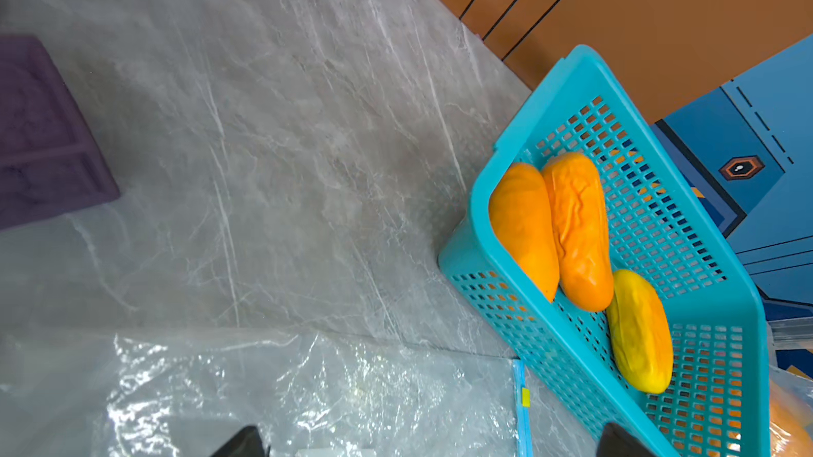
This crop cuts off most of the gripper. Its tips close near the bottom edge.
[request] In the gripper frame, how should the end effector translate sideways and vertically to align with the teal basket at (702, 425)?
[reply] right by 26.5 cm, down by 21.2 cm
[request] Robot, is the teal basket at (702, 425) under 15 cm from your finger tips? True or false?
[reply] false
